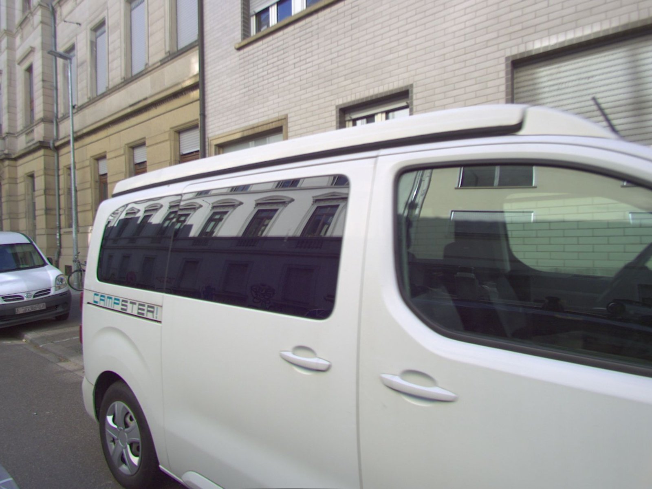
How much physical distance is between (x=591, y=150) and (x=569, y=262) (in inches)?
11.5

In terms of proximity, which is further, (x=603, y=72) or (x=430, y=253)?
(x=430, y=253)

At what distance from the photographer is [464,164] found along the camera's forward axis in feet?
4.41

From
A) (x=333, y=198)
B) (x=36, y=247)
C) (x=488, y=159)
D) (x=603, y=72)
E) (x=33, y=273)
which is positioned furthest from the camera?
(x=36, y=247)

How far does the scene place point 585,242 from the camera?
1.12 metres

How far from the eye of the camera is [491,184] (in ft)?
4.27

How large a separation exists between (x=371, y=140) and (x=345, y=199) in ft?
0.96

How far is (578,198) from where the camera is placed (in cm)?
115

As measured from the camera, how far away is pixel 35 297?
21.6 ft

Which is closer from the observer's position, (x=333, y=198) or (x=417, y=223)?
(x=417, y=223)

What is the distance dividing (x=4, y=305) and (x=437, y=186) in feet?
24.7

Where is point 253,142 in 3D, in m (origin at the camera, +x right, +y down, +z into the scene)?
(-0.30, -0.41, 1.67)

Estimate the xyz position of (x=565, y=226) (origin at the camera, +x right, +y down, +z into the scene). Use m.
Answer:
(0.64, -0.05, 1.14)

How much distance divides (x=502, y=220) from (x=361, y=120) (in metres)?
0.69

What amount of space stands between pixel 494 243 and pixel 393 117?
0.51 metres

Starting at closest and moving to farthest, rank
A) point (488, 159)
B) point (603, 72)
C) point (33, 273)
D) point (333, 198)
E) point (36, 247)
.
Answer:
point (603, 72), point (488, 159), point (333, 198), point (33, 273), point (36, 247)

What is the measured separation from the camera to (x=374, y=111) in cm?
141

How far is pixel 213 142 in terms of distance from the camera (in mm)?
1898

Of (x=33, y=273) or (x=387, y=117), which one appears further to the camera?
(x=33, y=273)

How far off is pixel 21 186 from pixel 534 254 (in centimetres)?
1842

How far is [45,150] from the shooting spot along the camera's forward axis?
1339 centimetres

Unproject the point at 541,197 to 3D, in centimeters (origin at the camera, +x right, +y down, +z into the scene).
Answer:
(59, -13, 116)

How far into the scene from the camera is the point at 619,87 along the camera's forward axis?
114cm
